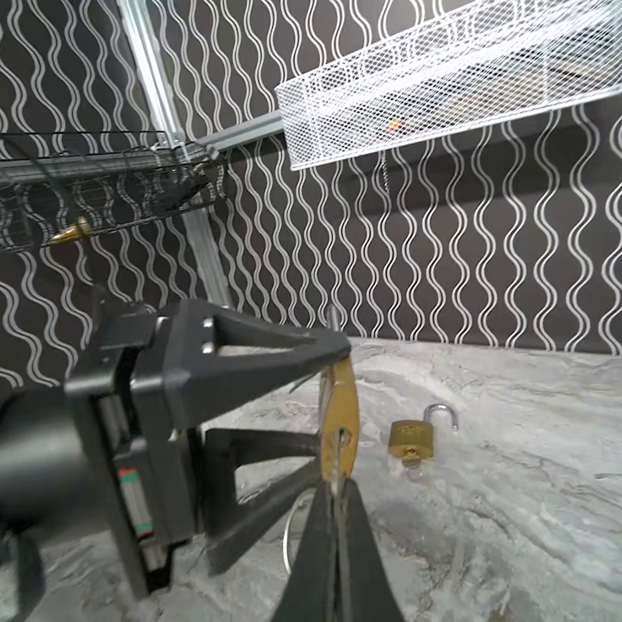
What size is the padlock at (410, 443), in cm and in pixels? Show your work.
Physical size ≈ 4.8 cm
Edges: (389, 443), (433, 443)
Apparent size = 433 - 389 = 44 px
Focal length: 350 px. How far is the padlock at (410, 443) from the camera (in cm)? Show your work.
Depth = focal length * physical size / apparent size = 350 * 4.8 / 44 = 38.2 cm
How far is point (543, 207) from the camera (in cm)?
49.6
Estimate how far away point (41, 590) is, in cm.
12.9
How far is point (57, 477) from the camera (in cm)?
11.8
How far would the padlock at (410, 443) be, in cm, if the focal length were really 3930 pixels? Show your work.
Depth = focal length * physical size / apparent size = 3930 * 4.8 / 44 = 428.7 cm
